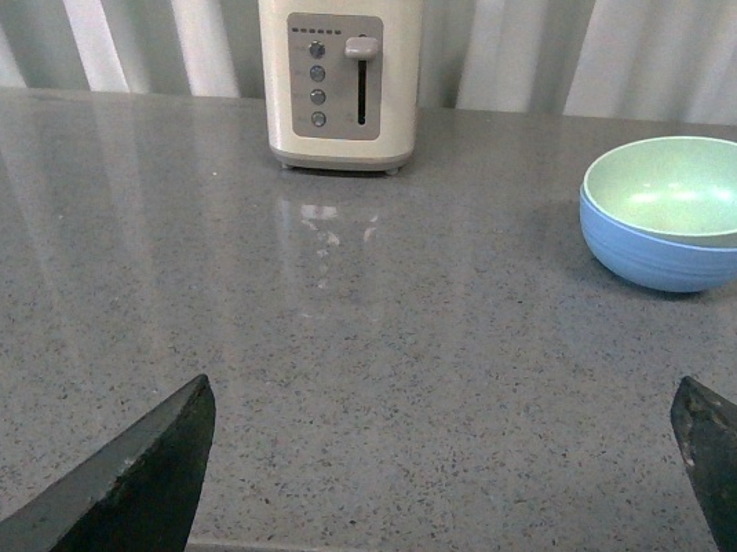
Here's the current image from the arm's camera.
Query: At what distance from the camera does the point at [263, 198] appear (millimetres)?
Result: 523
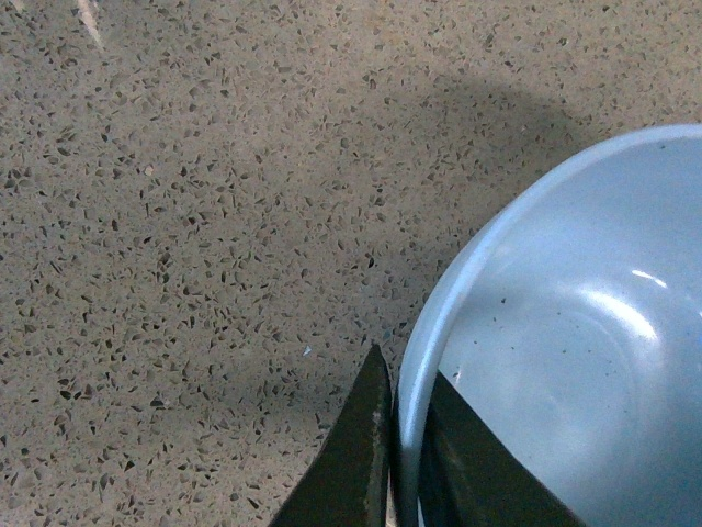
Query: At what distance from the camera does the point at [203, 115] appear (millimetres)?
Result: 130
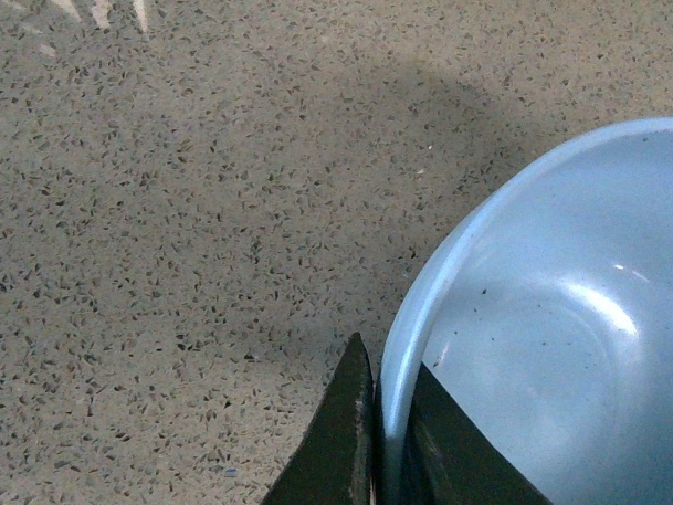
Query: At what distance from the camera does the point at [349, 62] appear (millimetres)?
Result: 178
